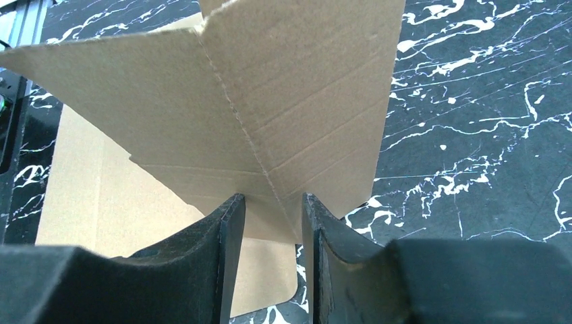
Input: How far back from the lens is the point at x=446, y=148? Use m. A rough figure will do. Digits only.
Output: 0.23
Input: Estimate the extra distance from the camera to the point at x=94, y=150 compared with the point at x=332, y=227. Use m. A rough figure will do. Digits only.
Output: 0.22
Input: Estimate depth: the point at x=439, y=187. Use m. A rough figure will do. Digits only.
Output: 0.22
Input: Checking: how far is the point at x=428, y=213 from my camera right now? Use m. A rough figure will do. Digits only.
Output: 0.21
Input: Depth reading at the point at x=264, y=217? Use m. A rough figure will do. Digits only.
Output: 0.17
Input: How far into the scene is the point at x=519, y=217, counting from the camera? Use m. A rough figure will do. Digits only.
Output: 0.20
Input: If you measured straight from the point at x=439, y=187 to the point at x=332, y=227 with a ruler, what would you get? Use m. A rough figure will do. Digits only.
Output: 0.16
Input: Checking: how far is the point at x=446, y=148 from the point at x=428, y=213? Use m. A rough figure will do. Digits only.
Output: 0.06
